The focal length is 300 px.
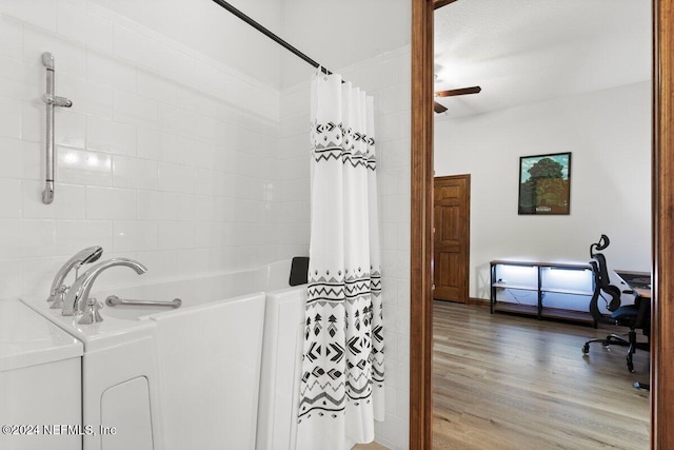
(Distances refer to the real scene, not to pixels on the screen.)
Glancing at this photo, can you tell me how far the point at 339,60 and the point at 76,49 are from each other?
4.62 feet

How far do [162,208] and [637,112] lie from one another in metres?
3.02

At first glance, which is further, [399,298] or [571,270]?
[571,270]

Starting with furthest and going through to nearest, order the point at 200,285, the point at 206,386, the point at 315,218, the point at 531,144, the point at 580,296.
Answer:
the point at 531,144 > the point at 580,296 > the point at 200,285 > the point at 315,218 > the point at 206,386

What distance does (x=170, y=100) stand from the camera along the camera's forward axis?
5.85 ft

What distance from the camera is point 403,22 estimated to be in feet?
5.65

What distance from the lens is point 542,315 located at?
3262 mm

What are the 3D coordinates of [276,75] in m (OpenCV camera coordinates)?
(-0.49, -1.21, 2.45)

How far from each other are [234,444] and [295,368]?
0.36m

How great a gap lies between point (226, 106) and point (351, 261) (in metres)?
1.42

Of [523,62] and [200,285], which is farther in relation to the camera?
[523,62]

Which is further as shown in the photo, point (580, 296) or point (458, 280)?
point (458, 280)

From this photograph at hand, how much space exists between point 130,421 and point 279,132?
2.08 m

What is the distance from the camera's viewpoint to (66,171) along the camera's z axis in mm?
1395

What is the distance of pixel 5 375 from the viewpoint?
63cm

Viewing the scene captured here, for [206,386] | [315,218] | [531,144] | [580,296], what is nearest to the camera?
[206,386]

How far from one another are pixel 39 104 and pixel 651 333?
2.67 metres

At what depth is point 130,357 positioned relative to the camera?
2.73 ft

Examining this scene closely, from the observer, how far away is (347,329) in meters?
1.52

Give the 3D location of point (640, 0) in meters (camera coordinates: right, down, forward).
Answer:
(2.00, -1.48, 2.00)

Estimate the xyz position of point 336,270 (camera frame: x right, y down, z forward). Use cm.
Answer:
(0, 22, 147)

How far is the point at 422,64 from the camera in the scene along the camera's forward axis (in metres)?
1.63

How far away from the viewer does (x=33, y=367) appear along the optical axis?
0.68 m
